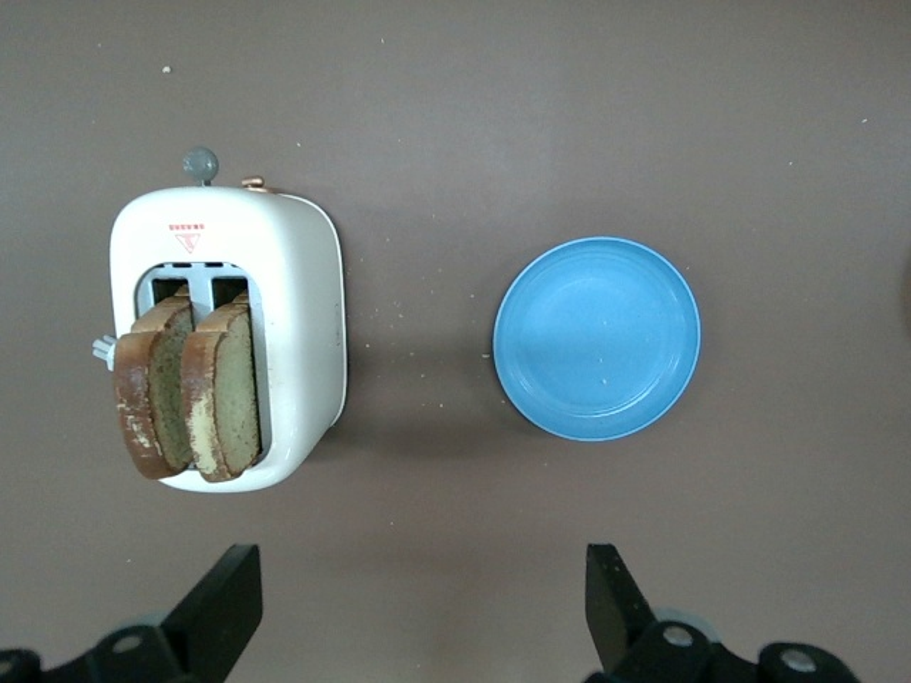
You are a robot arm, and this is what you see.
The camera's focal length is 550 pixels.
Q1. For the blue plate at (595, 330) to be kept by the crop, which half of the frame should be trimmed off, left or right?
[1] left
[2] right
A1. [1]

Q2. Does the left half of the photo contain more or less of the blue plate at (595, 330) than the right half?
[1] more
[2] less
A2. [2]

